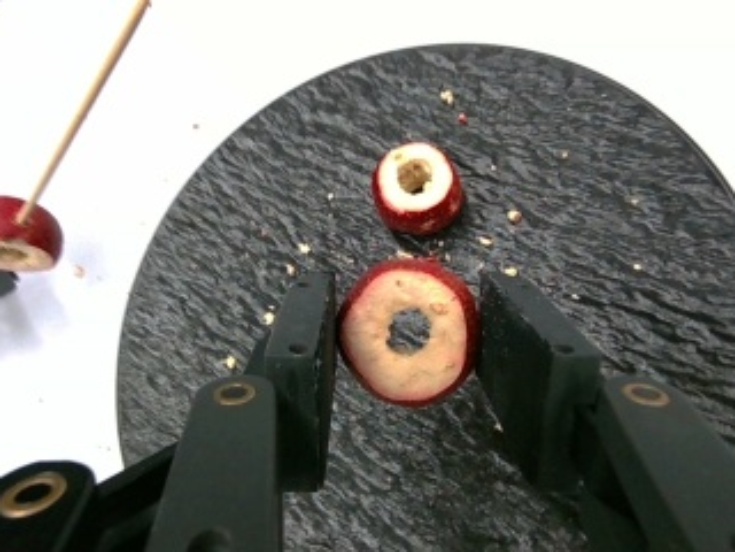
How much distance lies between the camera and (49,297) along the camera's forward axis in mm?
246

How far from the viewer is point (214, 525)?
4.7cm

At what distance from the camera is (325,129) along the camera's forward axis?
0.199 metres

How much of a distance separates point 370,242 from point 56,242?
11.5cm

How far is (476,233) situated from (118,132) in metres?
0.211

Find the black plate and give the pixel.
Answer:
(623, 265)

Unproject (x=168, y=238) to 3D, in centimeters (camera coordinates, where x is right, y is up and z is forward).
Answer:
(-8.1, 1.5, 20.2)

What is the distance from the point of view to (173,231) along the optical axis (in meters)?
0.203

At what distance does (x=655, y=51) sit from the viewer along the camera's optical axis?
0.593 feet

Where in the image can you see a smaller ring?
[414, 185]

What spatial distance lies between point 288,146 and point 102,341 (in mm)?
122

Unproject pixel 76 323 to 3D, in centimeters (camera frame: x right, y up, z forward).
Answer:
(-13.7, -2.2, 23.3)

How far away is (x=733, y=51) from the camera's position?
6.73 inches

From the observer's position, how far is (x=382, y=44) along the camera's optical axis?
0.228 m

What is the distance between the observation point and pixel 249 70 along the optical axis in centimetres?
25.2

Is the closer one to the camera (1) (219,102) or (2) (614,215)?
(2) (614,215)

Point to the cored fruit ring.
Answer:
(407, 332)

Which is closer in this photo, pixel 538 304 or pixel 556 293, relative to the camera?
pixel 538 304

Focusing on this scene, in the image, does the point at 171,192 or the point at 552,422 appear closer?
the point at 552,422

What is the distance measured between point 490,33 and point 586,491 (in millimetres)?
194
